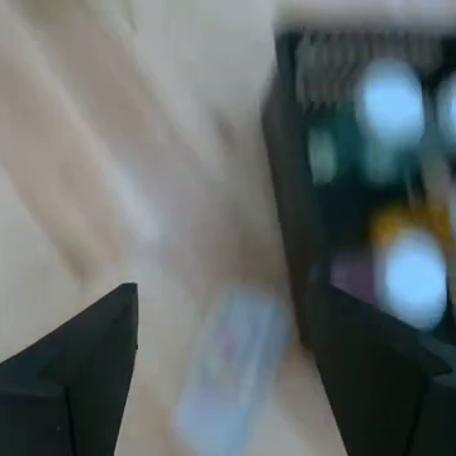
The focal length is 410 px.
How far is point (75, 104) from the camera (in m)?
0.20
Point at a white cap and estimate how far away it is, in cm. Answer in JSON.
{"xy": [411, 266], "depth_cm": 15.3}
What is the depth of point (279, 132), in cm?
18.6
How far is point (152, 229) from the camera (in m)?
0.20
